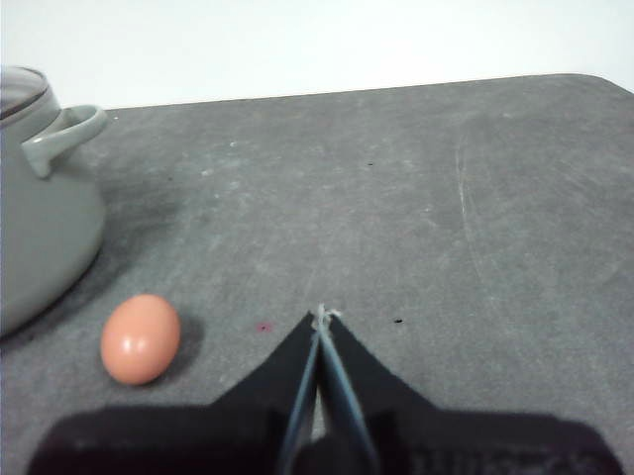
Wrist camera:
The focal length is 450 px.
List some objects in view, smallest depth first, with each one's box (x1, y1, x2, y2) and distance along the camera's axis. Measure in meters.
brown egg: [101, 294, 180, 385], 0.251 m
gray pot: [0, 66, 107, 335], 0.301 m

